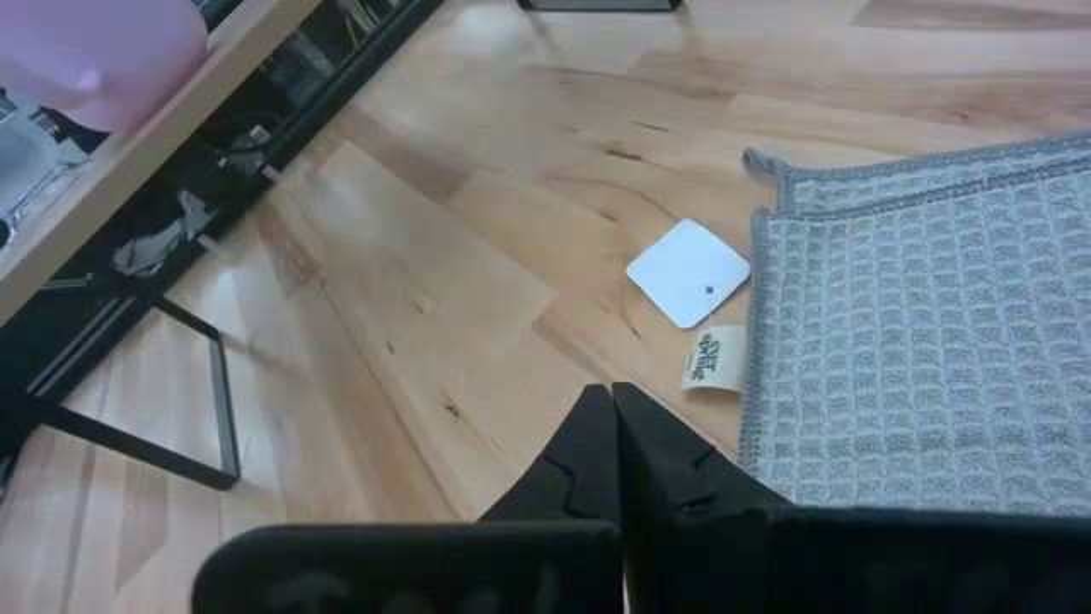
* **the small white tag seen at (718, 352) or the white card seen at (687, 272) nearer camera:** small white tag
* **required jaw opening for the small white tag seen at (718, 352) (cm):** 1.8
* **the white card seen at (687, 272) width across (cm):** 3.6
